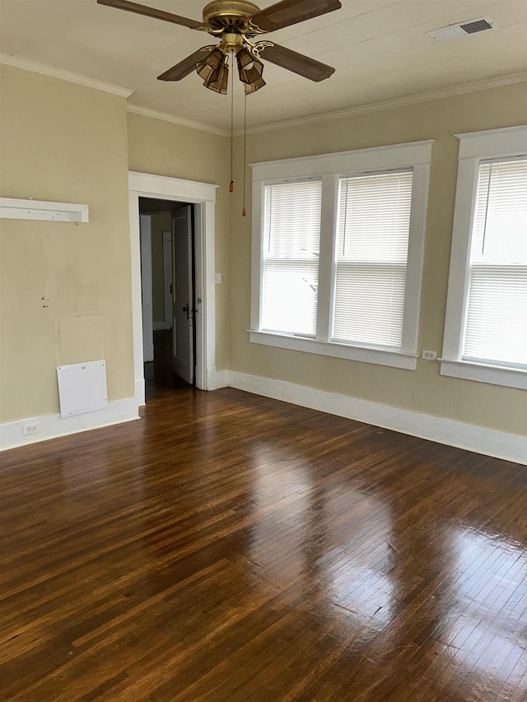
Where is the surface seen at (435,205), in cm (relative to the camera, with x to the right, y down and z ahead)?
(148, -126, 435)

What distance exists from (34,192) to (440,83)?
11.0ft

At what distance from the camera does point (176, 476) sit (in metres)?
3.69

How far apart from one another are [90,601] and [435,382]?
3319mm

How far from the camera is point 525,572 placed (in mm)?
2658

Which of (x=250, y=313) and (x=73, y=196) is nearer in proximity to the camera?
(x=73, y=196)

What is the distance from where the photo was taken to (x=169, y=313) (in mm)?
10609

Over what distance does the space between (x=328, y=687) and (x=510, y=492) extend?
2.24m

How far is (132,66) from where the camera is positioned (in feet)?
12.5

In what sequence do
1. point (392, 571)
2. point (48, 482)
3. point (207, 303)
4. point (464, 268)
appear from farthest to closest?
point (207, 303) → point (464, 268) → point (48, 482) → point (392, 571)

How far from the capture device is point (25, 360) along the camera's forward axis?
412 cm

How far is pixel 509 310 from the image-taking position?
13.3ft

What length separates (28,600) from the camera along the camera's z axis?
2.34 m

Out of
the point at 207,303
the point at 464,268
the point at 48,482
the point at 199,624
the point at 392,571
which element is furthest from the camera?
the point at 207,303

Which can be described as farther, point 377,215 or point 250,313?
point 250,313

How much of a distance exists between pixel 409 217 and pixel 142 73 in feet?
8.32

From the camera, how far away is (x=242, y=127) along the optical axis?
18.4ft

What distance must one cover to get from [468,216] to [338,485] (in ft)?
7.99

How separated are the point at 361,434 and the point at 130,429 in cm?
215

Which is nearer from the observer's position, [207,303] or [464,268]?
[464,268]

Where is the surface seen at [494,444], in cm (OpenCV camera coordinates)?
(193, 78, 420)

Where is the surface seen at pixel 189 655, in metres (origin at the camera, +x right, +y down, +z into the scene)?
(-0.30, 1.23, 2.03)

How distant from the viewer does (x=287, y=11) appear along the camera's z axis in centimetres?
212
